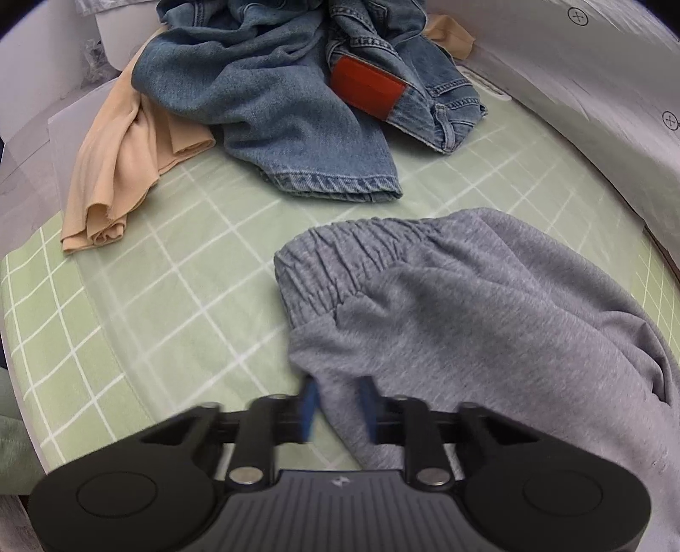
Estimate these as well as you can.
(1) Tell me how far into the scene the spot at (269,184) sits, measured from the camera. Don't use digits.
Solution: twenty-two centimetres
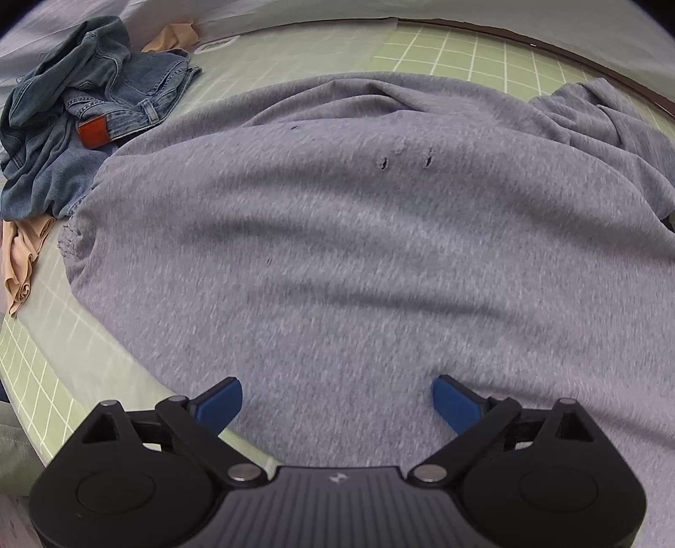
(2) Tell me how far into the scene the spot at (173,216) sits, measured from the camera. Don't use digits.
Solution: nineteen centimetres
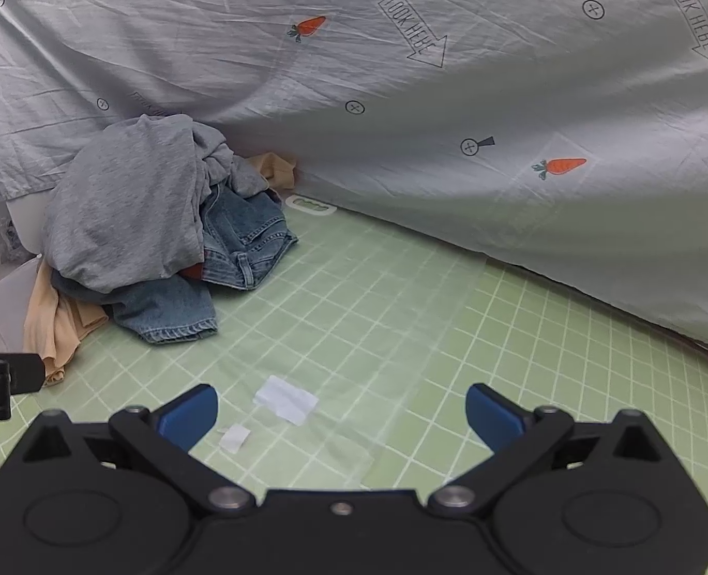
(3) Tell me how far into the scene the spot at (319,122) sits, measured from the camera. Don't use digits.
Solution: fifty-nine centimetres
